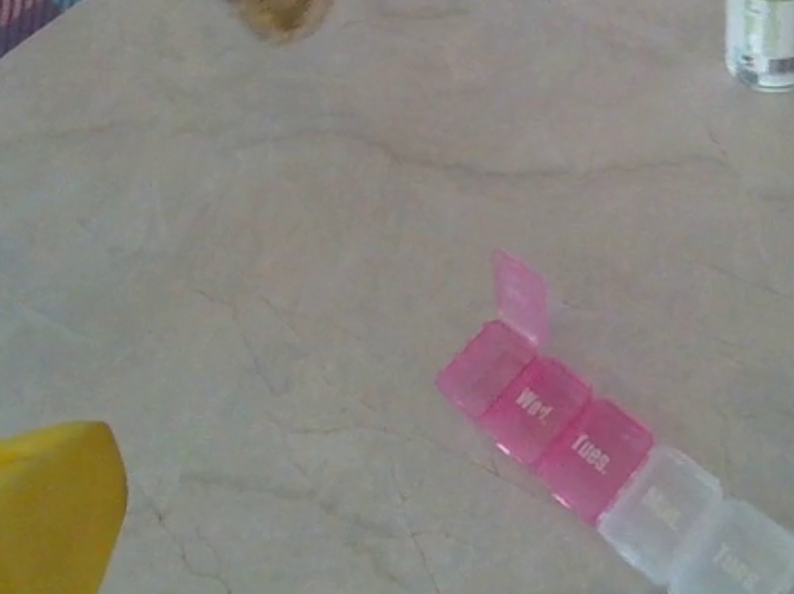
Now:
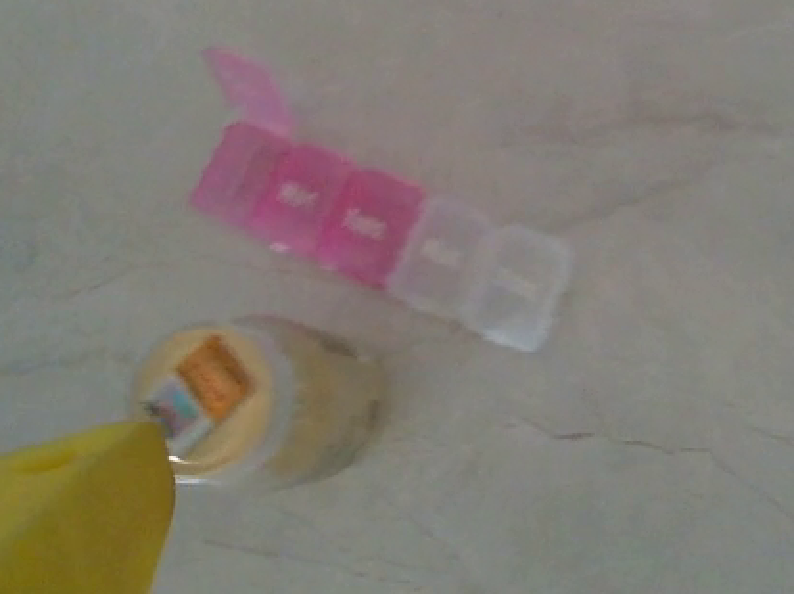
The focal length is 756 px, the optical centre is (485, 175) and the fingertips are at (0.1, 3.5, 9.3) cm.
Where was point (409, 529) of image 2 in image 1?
out of view
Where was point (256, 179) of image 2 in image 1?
[497, 377]
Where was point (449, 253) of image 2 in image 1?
[670, 510]
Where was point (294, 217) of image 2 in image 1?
[524, 425]
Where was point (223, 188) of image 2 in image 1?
[465, 377]
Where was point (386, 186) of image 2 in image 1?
[620, 422]
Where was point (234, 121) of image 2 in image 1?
[495, 319]
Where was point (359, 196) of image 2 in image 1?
[592, 423]
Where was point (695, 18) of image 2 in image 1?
out of view
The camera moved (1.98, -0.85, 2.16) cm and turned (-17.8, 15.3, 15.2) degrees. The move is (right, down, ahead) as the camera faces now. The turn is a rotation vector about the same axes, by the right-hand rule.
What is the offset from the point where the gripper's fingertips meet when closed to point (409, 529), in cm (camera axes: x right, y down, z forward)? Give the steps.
Match in image 1: out of view, so can't triangulate
Depth ≈ 26.0 cm
Right of the camera = (x - centre x) × depth / focal length = (409 - 485) × 26.0 / 756 = -2.6 cm
Down from the camera = (y - centre y) × depth / focal length = (529 - 175) × 26.0 / 756 = 12.2 cm
Offset = (right, down, depth) - fingertips = (-2.6, 12.2, 26.0) - (0.1, 3.5, 9.3) = (-2.7, 8.7, 16.7) cm
Between the fingers? no
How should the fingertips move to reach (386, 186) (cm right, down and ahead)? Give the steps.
Match in image 1: (620, 422)
Lens distortion: small
Corrected for the turn = (620, 422) rotated by (17.8, -15.3, -15.2) degrees = (442, 163)
Disparity in x = 442 - 386 = 56 px
Pixels from centre = 442 - 485 = -43 px
Depth = (focal length × move right - pixels from centre × move ahead) / disparity = (756 × 1.98 - (-43) × 2.16) / 56 = (1496.88 - (-92.88)) / 56 = 1589.76 / 56 = 28.4 cm
Right of the camera = (x - centre x) × depth / focal length = (386 - 485) × 28.4 / 756 = -3.7 cm
Down from the camera = (y - centre y) × depth / focal length = (186 - 175) × 28.4 / 756 = 0.4 cm
Offset = (right, down, depth) - fingertips = (-3.7, 0.4, 28.4) - (0.1, 3.5, 9.3) = (-3.8, -3.1, 19.1) cm
Between the fingers? no
